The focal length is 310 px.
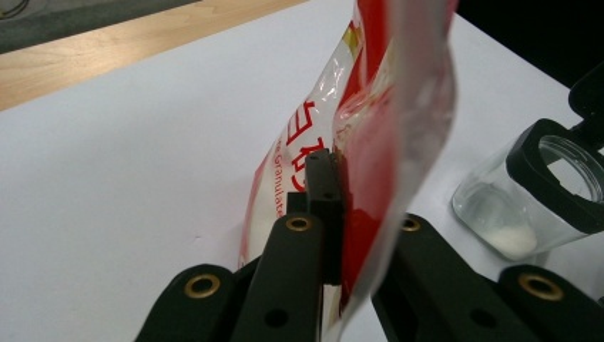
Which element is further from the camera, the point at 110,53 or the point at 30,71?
the point at 110,53

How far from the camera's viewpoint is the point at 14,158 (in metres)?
0.201

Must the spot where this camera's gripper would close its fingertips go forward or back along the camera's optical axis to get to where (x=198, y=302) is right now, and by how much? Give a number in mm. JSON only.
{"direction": "back", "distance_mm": 57}

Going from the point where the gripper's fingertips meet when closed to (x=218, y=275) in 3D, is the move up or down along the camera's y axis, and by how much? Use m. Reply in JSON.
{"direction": "down", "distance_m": 0.019}

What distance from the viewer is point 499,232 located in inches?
9.37

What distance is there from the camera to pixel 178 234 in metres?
0.201

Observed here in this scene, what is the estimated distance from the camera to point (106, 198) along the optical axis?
0.202m

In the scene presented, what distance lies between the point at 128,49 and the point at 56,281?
0.749 ft

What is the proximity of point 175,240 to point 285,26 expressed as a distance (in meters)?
0.270

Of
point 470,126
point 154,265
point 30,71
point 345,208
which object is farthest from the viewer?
point 470,126

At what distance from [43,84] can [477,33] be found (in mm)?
545

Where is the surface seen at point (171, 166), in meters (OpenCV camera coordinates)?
(-0.095, -0.004, 0.226)

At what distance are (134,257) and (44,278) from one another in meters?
0.045

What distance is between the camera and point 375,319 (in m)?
0.205

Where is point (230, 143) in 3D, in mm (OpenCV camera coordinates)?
(-58, -23, 249)

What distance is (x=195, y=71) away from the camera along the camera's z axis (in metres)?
0.282

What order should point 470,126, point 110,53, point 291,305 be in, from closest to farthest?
1. point 291,305
2. point 110,53
3. point 470,126

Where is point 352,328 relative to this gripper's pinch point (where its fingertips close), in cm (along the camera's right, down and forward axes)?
(2.3, 10.0, 8.8)

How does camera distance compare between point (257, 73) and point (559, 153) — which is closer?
point (559, 153)

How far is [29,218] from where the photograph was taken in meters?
0.184

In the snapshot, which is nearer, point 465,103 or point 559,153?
point 559,153

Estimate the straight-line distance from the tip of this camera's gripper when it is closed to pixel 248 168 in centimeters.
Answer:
14.0

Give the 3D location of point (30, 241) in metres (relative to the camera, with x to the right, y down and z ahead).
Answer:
(-0.158, 0.041, 0.178)

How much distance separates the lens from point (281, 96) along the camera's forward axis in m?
0.293

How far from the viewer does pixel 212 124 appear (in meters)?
0.255

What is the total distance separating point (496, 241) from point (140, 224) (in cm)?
26.4

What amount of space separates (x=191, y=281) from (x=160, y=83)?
24.8 cm
